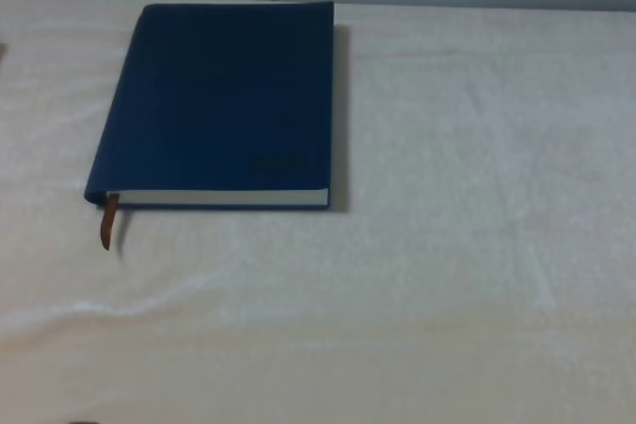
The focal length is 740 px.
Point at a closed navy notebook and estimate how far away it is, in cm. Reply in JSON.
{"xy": [218, 100], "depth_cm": 53.1}
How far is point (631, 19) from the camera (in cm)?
64.1
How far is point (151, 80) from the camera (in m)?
0.545
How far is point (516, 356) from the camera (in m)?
0.427
